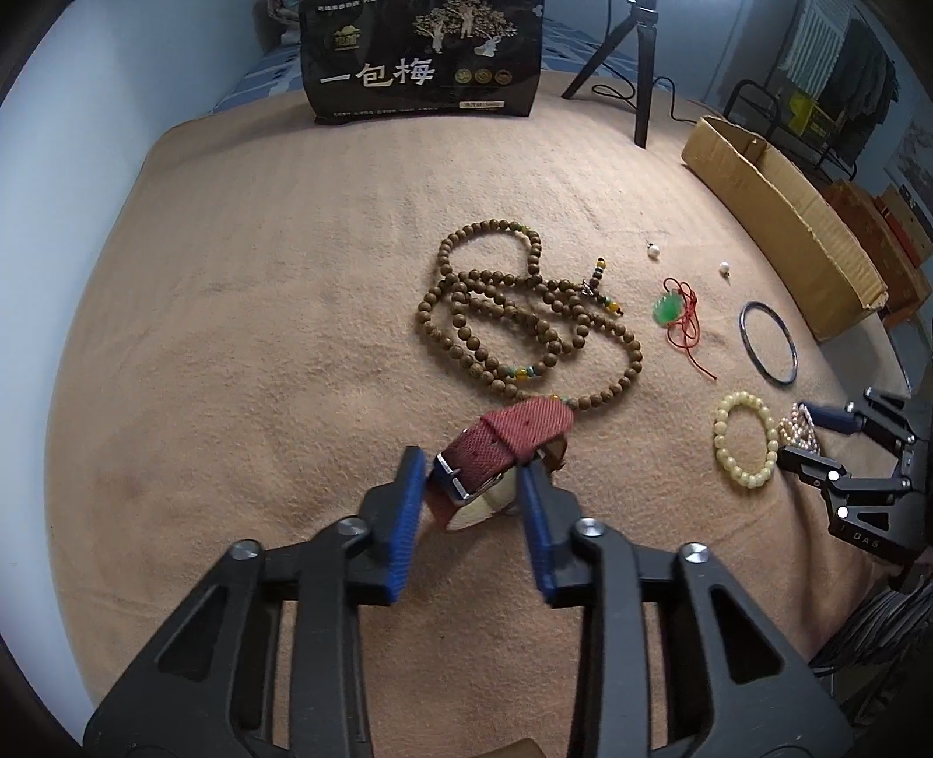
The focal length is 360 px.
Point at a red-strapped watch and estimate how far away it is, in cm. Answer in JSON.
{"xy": [471, 483], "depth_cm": 11.0}
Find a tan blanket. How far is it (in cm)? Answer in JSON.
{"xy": [251, 372], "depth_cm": 16.4}
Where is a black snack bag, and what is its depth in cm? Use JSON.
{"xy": [429, 67], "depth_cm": 25.7}
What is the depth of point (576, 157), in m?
0.27
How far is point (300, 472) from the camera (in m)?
0.15
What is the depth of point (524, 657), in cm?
11.7
